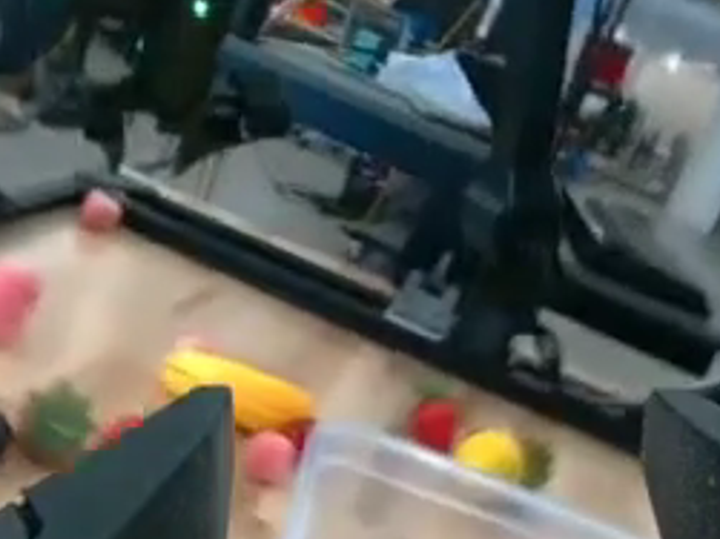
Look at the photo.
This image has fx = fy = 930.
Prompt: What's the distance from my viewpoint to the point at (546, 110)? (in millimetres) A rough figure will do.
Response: Maybe 703 millimeters.

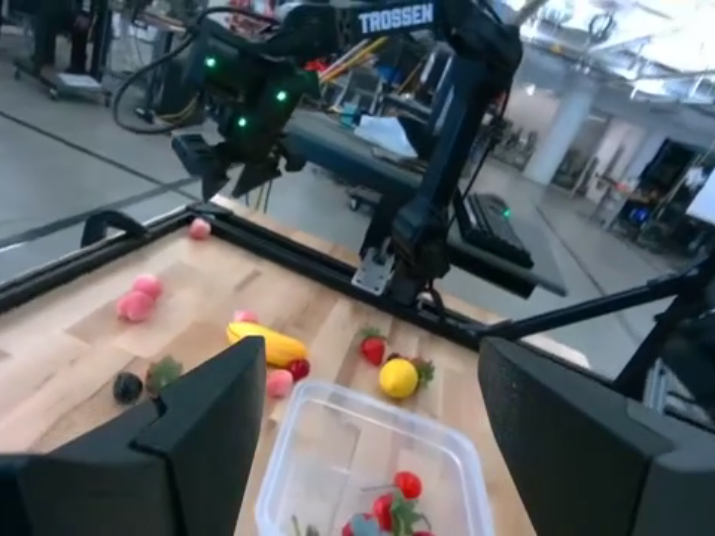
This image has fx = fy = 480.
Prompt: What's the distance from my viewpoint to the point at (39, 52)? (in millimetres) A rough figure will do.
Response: Maybe 3758 millimeters.

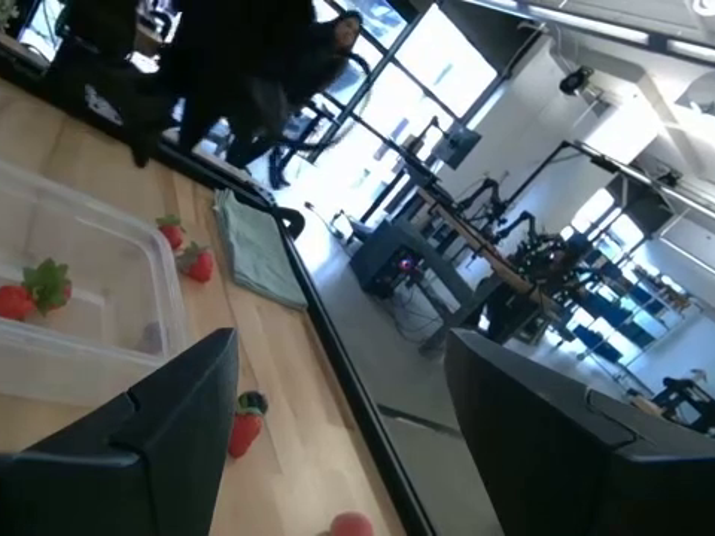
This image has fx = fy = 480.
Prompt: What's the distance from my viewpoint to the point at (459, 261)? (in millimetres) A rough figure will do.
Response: Maybe 3638 millimeters.

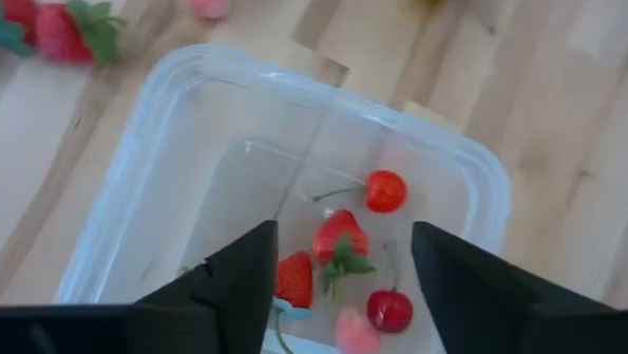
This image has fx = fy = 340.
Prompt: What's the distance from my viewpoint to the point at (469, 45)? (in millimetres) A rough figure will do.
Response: Maybe 235 millimeters.

